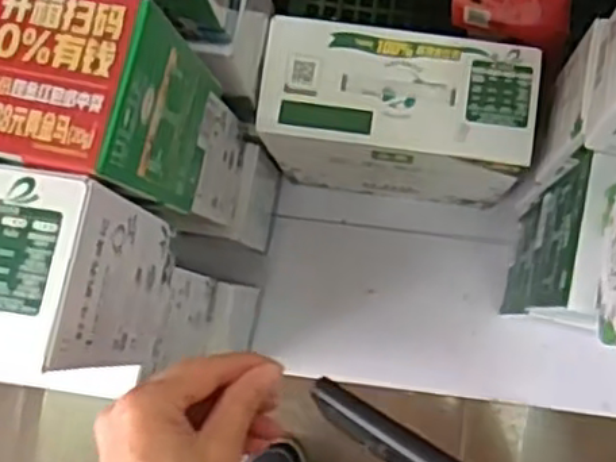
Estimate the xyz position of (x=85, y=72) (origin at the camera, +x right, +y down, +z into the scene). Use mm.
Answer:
(-122, -90, 481)

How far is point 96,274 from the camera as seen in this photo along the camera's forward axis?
1.677 ft

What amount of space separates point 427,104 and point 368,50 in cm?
7.8

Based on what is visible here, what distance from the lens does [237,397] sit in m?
0.450

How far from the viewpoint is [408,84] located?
79.3 centimetres

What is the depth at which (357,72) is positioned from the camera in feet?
2.609

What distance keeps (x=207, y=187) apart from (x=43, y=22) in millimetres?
314

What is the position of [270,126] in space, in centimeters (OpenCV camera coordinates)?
(-3.3, -10.2, 81.1)

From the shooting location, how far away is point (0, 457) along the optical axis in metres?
1.159

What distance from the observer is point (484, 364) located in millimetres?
1054

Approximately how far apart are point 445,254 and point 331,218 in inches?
5.88

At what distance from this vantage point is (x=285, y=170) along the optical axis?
102.5cm

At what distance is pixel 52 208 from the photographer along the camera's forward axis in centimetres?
47.4

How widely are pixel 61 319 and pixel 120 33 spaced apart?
6.32 inches

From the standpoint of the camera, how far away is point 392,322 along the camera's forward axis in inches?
41.86

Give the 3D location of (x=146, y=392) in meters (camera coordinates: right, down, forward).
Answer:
(-0.074, 0.075, 0.423)
